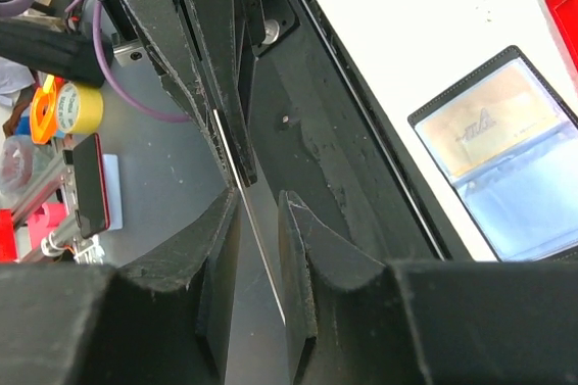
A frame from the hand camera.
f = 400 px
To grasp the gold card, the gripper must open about 58 millimeters.
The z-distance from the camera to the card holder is 314 millimeters.
